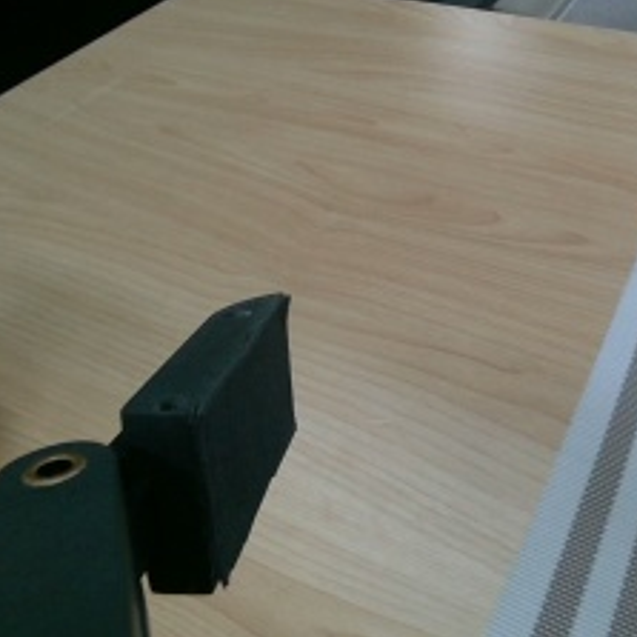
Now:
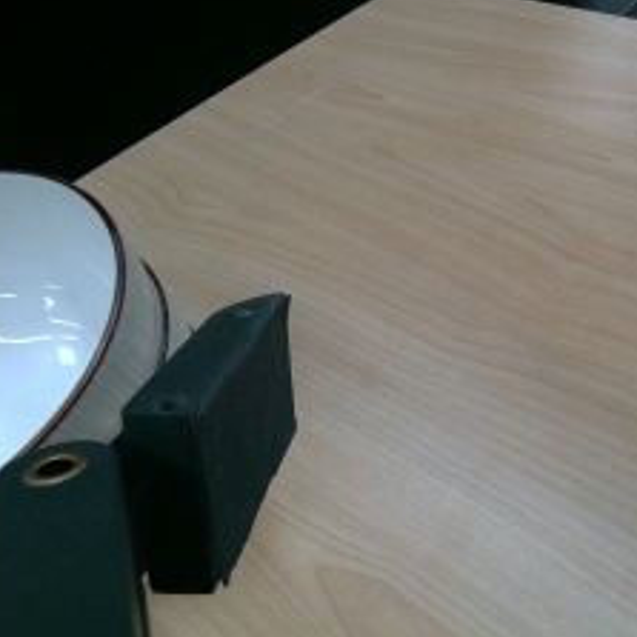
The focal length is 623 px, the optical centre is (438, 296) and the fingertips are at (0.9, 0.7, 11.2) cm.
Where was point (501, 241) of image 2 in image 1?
[269, 200]
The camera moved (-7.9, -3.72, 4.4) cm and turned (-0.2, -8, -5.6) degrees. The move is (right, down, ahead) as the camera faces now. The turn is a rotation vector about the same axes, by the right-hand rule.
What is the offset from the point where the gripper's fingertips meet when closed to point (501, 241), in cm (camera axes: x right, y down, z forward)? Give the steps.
Match in image 1: (269, 200)
Lens distortion: small
With the camera's turn undone = (269, 200) rotated by (0.2, 8, 5.6) degrees = (369, 189)
Shift in x = 369 - 501 = -132 px
Pixels from centre = 369 - 438 = -69 px
Depth = (focal length * move right - pixels from centre * move ahead) / shift = (623 * (-7.9) - (-69) * 4.4) / (-132) = (-4921.7 - (-303.6)) / (-132) = -4618.1 / (-132) = 35.0 cm
Right of the camera = (x - centre x) * depth / focal length = (501 - 438) * 35.0 / 623 = 3.5 cm
Down from the camera = (y - centre y) * depth / focal length = (241 - 296) * 35.0 / 623 = -3.1 cm
From the fingertips = (right, down, depth) - fingertips = (3.5, -3.1, 35.0) - (0.9, 0.7, 11.2) = (2.6, -3.8, 23.8) cm
Between the fingers? no
